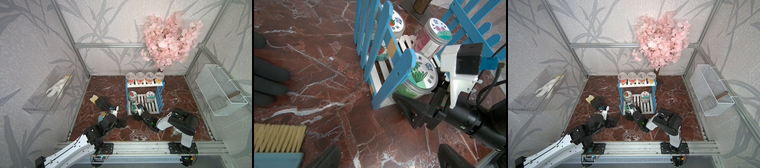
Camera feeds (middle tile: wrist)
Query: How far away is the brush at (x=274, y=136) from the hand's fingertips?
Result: 19.1 cm
